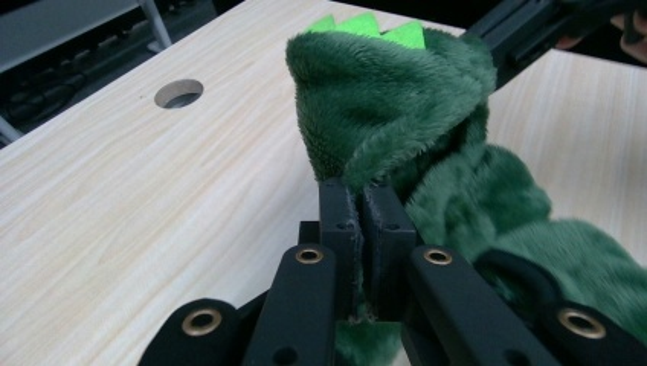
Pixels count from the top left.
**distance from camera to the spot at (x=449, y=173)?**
Approx. 124 millimeters

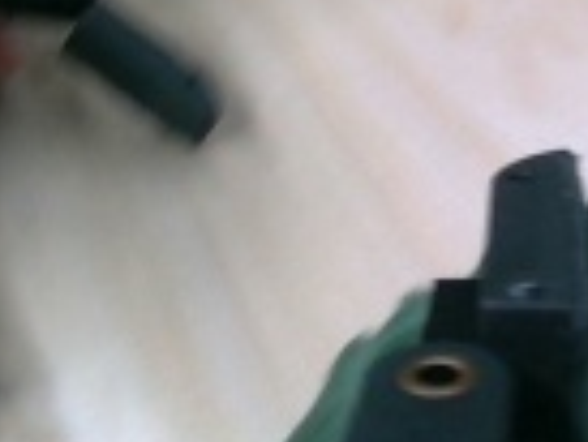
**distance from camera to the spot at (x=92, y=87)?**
Approx. 288 millimeters

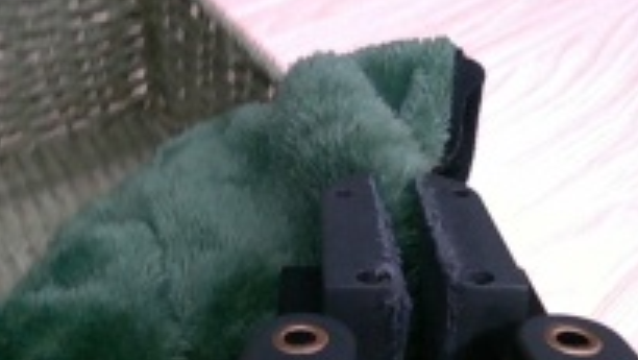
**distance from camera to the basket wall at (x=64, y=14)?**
Approx. 321 millimeters

